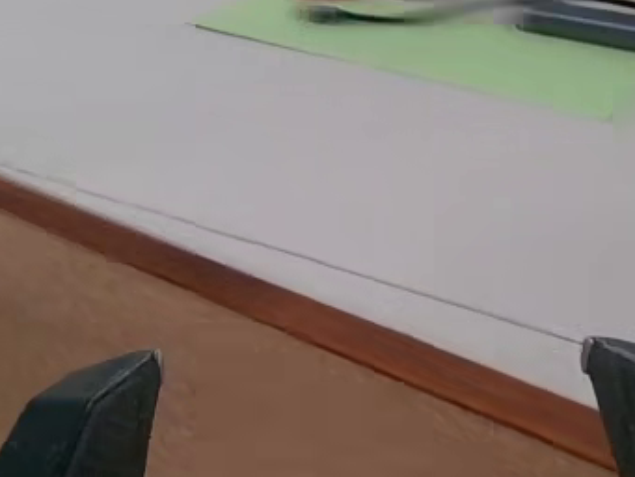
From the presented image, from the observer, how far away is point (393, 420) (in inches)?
8.54

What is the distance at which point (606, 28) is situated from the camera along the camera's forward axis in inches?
17.49

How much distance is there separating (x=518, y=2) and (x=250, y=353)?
13.15 inches

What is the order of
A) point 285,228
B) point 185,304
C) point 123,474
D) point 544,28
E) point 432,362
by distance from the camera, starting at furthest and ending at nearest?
point 544,28
point 285,228
point 185,304
point 432,362
point 123,474

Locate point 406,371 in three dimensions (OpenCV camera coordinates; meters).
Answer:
(0.028, 0.042, 0.231)

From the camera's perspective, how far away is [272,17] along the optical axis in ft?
1.637

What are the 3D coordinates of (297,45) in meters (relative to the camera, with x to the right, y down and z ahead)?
(-0.012, -0.118, 0.462)

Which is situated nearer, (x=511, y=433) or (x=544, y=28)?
(x=511, y=433)

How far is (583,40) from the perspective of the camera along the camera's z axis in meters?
0.454

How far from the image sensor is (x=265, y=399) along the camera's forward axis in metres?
0.224

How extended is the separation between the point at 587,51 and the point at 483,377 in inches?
11.33

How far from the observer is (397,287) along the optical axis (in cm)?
27.6

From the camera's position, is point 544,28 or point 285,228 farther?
point 544,28

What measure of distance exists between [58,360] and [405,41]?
1.009 feet

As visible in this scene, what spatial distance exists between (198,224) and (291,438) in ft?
0.415

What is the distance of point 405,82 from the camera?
0.417 m

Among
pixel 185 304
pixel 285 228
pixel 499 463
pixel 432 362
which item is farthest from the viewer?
pixel 285 228

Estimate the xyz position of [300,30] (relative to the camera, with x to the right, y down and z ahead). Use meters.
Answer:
(-0.011, -0.132, 0.480)

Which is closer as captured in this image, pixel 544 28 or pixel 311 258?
pixel 311 258

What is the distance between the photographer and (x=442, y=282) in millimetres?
277

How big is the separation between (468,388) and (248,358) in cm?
7.1

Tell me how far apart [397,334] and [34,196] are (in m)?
0.174

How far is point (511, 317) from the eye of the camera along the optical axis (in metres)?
0.261
